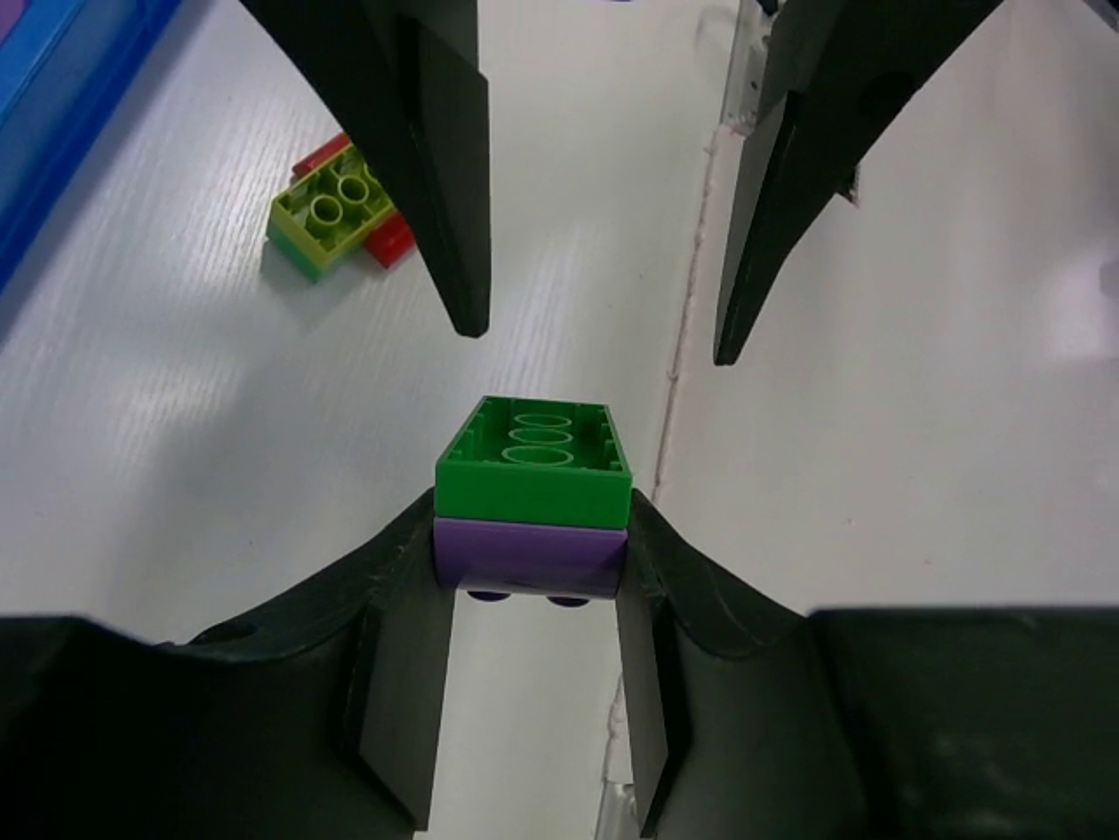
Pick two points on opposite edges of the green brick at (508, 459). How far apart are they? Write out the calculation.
True span: about 3.1 cm
Edge pixels: (444, 455), (628, 468)
Span in the image = sqrt((628 - 444)^2 + (468 - 455)^2) = 184 px
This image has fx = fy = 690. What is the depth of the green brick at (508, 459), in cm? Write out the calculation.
Depth = focal length * true span / span in the image = 690 * 3.1 / 184 = 11.6 cm
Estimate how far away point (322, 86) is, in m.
0.116
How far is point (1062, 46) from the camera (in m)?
0.699
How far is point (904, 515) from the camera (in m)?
0.480
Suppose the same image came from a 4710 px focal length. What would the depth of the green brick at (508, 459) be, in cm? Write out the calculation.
Depth = focal length * true span / span in the image = 4710 * 3.1 / 184 = 79.4 cm
